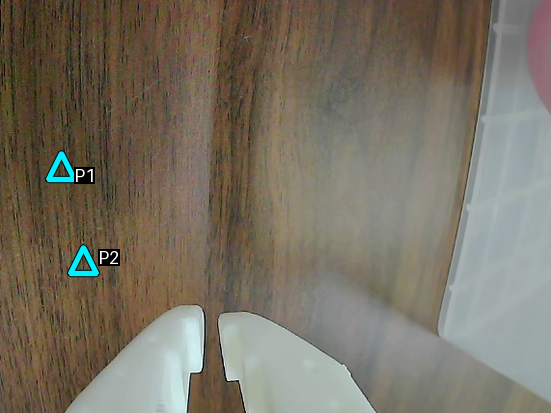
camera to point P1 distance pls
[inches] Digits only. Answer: 4.2
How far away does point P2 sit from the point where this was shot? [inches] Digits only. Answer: 4.7
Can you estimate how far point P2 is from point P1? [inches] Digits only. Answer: 1.9
